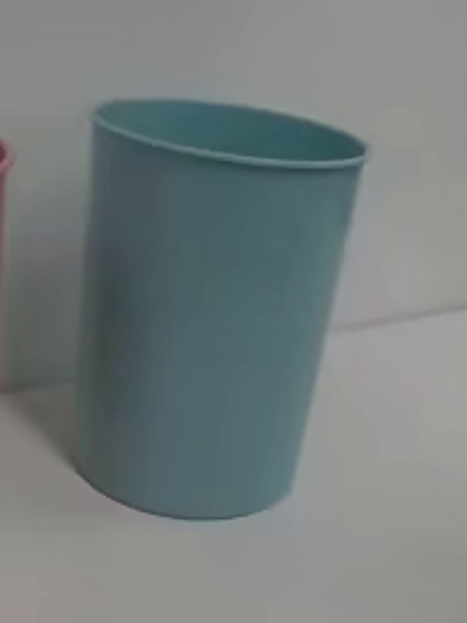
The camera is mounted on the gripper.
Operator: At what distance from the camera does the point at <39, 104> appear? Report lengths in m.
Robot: 0.606 m
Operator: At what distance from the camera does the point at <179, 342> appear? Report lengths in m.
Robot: 0.519 m
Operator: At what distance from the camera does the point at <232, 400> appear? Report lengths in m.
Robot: 0.532 m
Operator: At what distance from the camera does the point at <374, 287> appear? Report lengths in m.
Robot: 0.849 m
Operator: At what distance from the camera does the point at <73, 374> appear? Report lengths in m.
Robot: 0.701 m
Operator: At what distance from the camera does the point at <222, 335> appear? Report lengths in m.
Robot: 0.516 m
